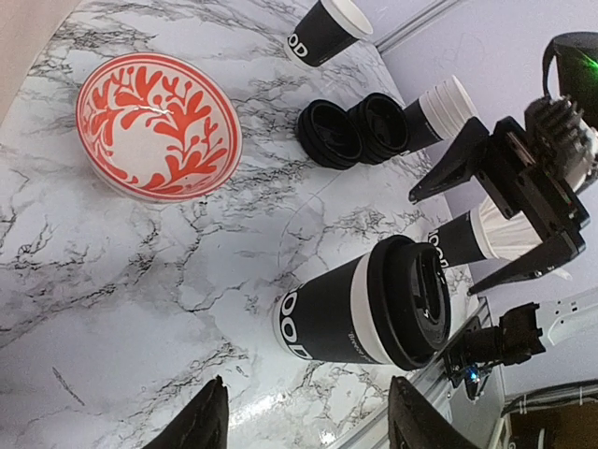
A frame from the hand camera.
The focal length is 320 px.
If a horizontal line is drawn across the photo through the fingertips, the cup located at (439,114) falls above it.
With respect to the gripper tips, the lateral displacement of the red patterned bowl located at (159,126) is 113 millimetres to the left.
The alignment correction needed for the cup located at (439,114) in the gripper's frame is 200 millimetres to the right and 69 millimetres up.
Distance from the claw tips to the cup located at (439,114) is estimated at 450 millimetres.
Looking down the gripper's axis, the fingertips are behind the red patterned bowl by 167 millimetres.
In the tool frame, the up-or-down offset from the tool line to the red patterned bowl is 70 millimetres up.
